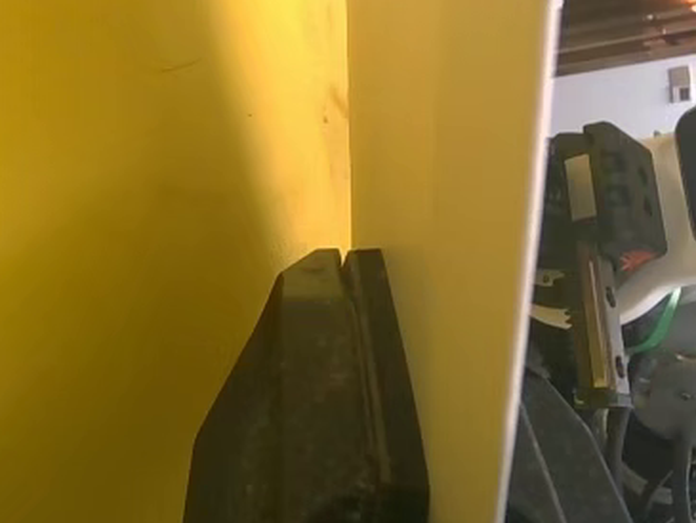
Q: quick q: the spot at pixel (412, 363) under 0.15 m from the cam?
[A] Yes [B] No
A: [A]
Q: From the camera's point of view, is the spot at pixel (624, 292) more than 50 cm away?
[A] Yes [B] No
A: [B]
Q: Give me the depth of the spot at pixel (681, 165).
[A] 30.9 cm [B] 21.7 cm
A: [B]
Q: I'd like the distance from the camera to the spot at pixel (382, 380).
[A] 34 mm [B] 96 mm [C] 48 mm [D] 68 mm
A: [D]
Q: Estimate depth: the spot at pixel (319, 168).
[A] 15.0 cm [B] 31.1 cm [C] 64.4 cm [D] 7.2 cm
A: [A]
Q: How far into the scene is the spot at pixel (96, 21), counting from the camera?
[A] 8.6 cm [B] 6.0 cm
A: [A]
